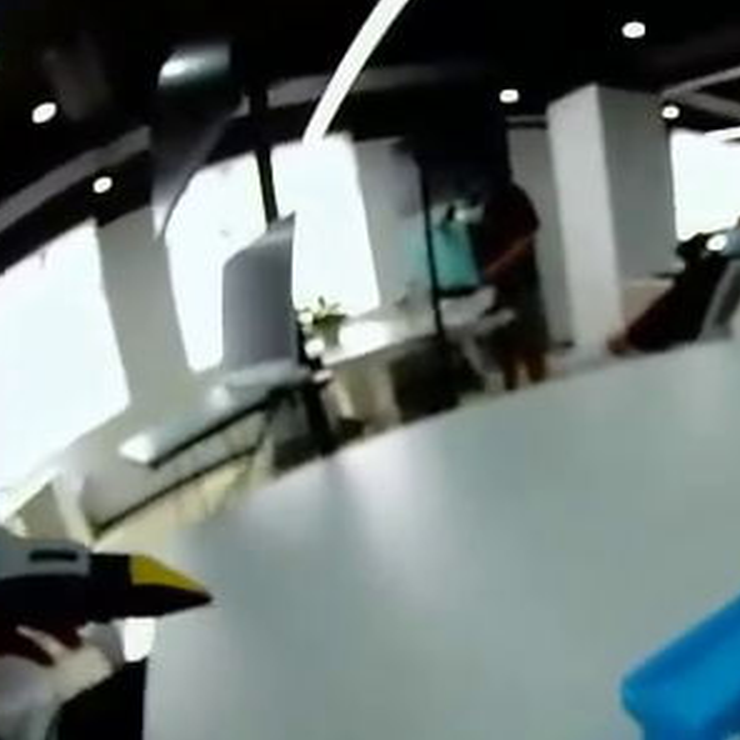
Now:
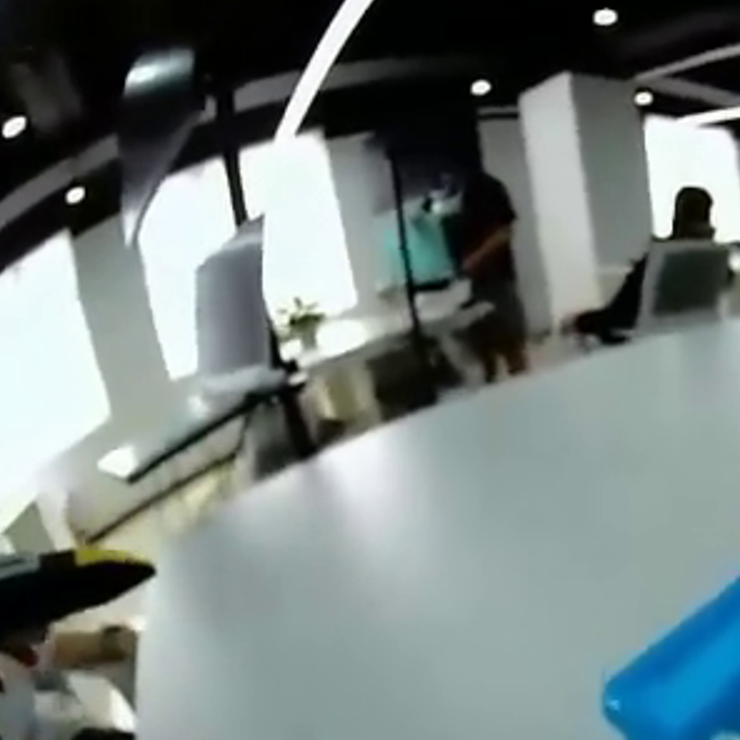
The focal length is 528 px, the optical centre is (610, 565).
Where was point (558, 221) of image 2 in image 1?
[583, 232]
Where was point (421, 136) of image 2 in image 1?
[449, 142]
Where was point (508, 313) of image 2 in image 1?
[530, 322]
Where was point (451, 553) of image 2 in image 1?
[471, 553]
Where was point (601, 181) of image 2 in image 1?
[626, 193]
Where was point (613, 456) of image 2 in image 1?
[634, 465]
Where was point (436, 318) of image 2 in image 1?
[458, 324]
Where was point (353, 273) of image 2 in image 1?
[377, 276]
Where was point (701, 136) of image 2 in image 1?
[726, 151]
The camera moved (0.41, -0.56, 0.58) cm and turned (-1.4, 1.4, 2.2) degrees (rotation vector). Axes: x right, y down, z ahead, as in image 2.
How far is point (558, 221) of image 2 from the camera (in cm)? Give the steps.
Same point in image 1: (583, 232)
Lens distortion: too large to triangulate
Depth ≈ 324.0 cm
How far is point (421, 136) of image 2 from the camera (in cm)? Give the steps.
Same point in image 1: (449, 142)
Lens distortion: too large to triangulate
Depth ≈ 115.1 cm
